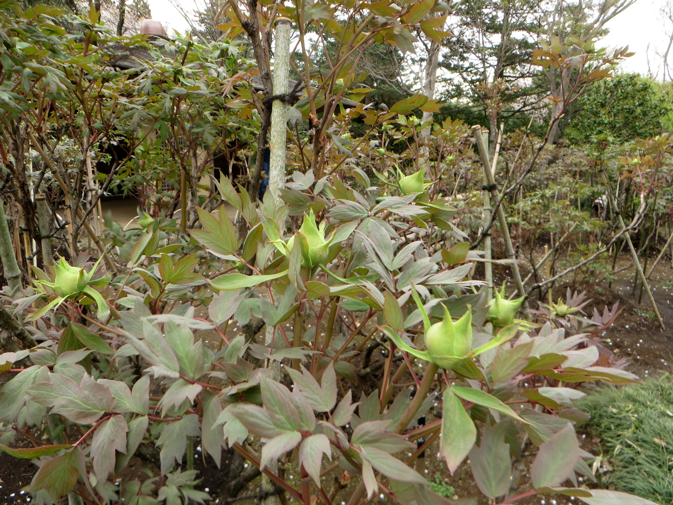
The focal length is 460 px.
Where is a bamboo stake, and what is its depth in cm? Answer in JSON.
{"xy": [279, 110], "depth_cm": 95.6}
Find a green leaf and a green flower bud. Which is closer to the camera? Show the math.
Green leaf: pixel (73, 398), depth: about 51.9 cm
Green flower bud: pixel (449, 340), depth: about 41.7 cm
Comparison: 41.7 < 51.9
Answer: green flower bud
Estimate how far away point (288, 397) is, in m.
0.454
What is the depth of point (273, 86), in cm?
97.7
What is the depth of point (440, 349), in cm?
42.4
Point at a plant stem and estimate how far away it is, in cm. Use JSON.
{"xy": [418, 397], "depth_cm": 49.9}
